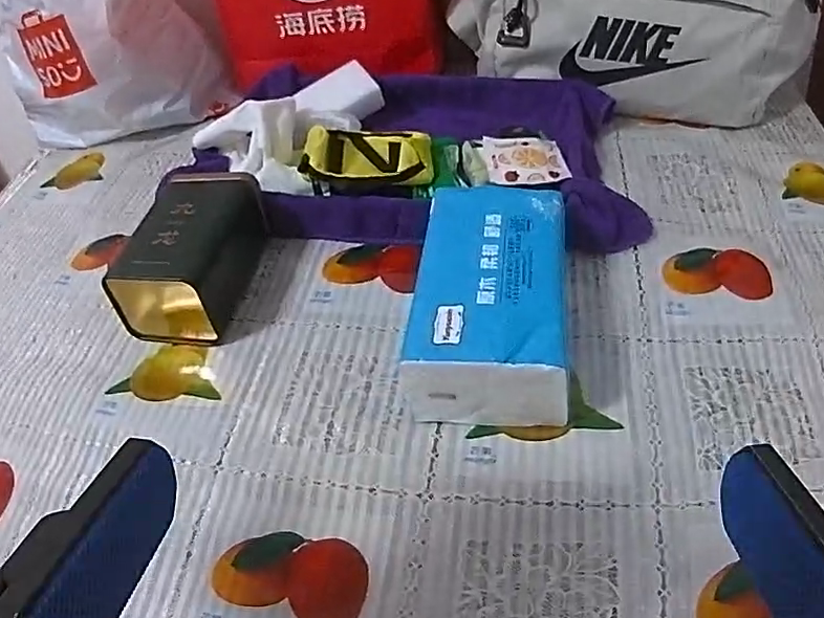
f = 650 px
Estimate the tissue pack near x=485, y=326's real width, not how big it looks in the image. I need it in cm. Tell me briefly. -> Somewhere near 8.4 centimetres.
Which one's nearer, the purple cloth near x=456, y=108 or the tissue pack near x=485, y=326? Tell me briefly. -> Going with the tissue pack.
